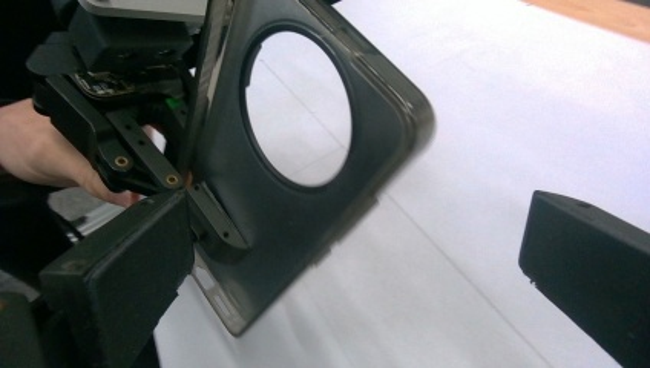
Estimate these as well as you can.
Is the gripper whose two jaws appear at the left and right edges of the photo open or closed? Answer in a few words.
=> It is open
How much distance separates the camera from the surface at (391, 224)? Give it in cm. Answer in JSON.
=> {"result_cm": 25.4}
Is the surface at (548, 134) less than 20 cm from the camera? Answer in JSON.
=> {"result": false}
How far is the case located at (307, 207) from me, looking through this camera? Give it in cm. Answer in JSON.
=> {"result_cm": 11.9}
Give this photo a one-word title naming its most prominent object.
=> Case
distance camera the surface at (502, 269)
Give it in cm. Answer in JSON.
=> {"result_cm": 21.9}
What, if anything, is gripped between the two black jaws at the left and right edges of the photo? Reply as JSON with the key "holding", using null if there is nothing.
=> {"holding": null}
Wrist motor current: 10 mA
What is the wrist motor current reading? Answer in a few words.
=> 10 mA
